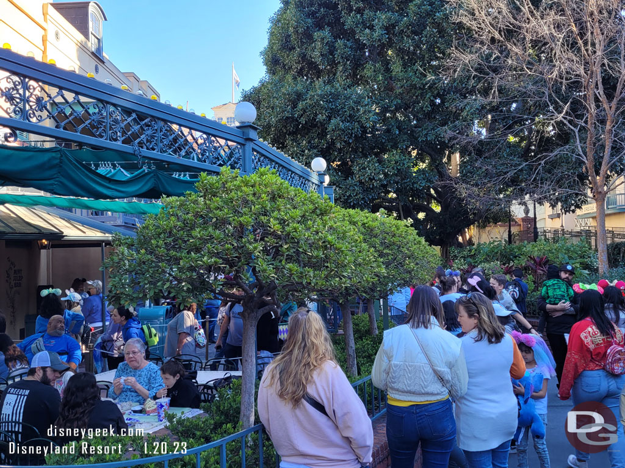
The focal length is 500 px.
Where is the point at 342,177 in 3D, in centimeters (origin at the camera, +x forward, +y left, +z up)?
(1792, -105, 201)

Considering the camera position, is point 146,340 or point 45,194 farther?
point 45,194

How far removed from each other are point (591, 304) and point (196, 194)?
378cm

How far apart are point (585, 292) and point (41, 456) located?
195 inches

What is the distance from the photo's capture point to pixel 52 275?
52.4ft

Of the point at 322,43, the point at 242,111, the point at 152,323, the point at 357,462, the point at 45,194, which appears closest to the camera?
the point at 357,462

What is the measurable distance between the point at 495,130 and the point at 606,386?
15.3 metres

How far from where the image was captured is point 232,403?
4973mm

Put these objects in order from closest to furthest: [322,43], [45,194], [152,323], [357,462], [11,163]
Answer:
[357,462] → [11,163] → [152,323] → [45,194] → [322,43]

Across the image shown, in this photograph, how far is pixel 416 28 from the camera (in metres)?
18.2

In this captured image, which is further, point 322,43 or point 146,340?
point 322,43

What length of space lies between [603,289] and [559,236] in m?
15.9

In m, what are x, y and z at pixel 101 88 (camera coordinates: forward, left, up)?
(4.77, 2.00, 1.38)

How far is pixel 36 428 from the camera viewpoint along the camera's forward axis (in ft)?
13.9

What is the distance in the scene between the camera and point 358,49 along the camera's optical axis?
19.5 m

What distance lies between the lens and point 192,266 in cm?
376

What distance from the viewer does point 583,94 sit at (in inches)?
644

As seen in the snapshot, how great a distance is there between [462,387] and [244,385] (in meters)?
1.88

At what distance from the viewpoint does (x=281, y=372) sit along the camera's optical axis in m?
2.86

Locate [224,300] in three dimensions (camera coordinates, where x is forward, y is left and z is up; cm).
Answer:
(445, 78, -59)

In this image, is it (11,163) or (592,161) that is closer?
(11,163)

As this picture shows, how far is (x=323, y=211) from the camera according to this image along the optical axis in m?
4.32

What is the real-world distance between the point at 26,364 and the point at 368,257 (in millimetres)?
4530
